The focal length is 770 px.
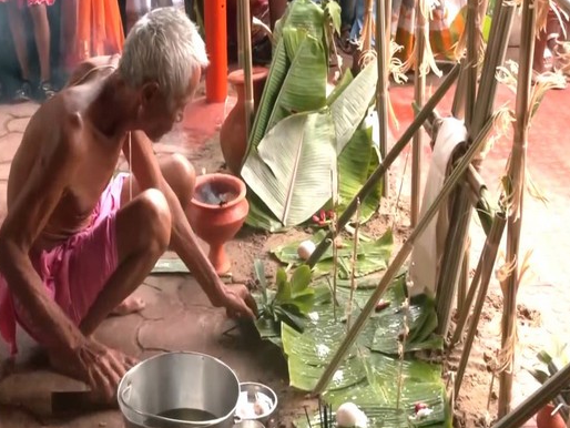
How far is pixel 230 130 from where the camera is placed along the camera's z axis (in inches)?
94.1

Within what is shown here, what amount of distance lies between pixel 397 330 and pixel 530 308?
41 centimetres

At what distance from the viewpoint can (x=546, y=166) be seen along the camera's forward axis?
8.75 ft

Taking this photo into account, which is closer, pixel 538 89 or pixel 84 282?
pixel 538 89

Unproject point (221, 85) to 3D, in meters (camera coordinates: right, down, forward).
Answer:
(-0.24, -0.49, 2.94)

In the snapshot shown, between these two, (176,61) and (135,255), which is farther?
(135,255)

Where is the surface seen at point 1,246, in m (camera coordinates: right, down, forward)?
(-0.39, 0.05, 1.06)

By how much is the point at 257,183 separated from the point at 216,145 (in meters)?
0.52

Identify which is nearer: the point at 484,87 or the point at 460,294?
the point at 484,87

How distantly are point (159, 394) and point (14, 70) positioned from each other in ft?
2.67

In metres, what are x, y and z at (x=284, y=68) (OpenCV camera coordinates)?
(0.00, -0.44, 2.31)

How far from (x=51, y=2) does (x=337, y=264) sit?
3.46ft

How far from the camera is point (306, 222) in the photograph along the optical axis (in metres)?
2.29

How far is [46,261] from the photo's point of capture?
1666mm

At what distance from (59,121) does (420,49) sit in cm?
96

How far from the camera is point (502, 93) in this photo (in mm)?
3065

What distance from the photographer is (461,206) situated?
168 centimetres

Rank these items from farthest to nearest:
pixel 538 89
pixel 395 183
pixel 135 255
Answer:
pixel 395 183, pixel 135 255, pixel 538 89

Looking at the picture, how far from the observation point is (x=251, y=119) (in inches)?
92.1

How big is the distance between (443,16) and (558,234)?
1132 mm

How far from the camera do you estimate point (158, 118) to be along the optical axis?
1.47 m

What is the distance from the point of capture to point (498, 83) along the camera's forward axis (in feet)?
5.00

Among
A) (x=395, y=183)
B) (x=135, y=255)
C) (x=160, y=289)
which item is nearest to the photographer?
(x=135, y=255)
